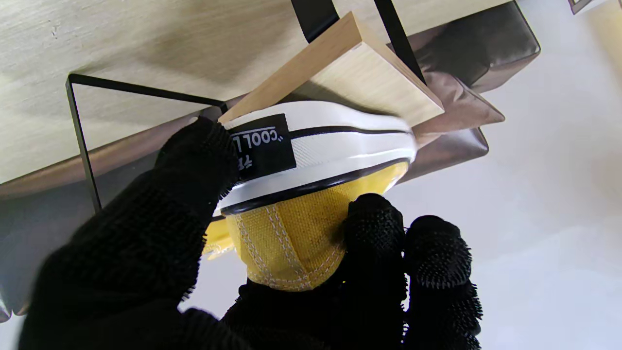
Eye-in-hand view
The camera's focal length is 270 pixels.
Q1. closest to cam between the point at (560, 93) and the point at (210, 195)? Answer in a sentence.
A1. The point at (210, 195) is closer to the camera.

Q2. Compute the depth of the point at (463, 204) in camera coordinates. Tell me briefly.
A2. Depth: 38.1 cm.

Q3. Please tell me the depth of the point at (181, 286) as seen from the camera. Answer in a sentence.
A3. It's about 6.1 cm away.

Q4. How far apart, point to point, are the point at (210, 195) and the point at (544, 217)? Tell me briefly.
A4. Somewhere around 46.9 cm.

